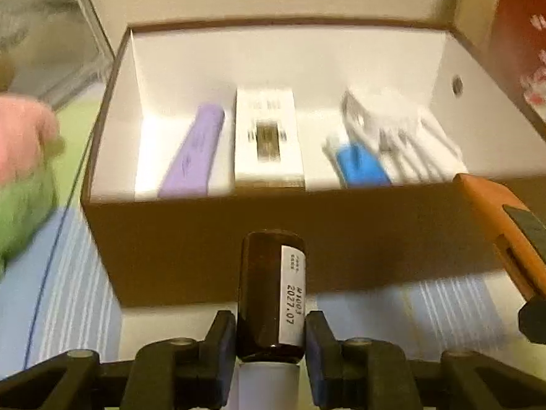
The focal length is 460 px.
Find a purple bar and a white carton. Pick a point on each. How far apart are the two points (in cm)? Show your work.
Purple bar: pixel (192, 153), depth ≈ 42.4 cm
White carton: pixel (268, 138), depth ≈ 41.4 cm
Gap in the image plane ≈ 7.2 cm
Depth gap = 42.4 − 41.4 = 1.0 cm
Total distance = √(gap in the image plane² + depth gap²) = √(7.2² + 1.0²) = 7.3 cm
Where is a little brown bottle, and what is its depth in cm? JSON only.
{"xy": [271, 296], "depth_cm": 14.6}
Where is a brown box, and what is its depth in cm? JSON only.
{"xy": [223, 243], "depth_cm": 27.7}
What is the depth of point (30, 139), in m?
0.329
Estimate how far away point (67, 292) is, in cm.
33.4
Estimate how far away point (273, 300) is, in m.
0.145
